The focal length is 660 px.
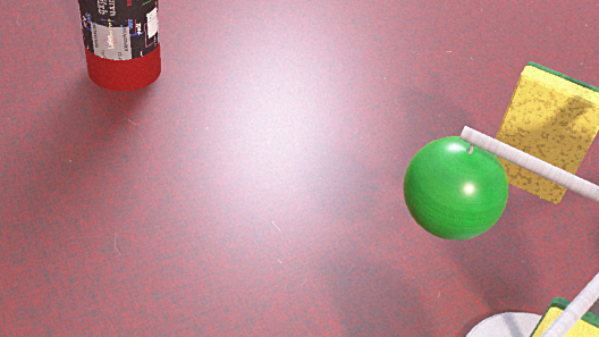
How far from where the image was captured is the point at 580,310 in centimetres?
28.2

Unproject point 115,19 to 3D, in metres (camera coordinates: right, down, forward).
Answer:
(-0.176, -0.143, 0.638)

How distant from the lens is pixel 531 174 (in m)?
0.534

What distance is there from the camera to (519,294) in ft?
1.838

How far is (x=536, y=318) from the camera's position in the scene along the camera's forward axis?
0.528 meters

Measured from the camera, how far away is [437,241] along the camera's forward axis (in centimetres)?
59.4

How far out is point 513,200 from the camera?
64.1 centimetres

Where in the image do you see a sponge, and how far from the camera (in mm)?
(550, 126), 498 mm

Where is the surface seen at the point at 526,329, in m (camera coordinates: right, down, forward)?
(0.182, 0.129, 0.519)

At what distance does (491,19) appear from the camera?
0.888 meters

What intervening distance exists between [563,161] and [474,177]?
16.5cm

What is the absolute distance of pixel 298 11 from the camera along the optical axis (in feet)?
2.782

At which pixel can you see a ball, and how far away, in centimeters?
(455, 188), 38.5 centimeters
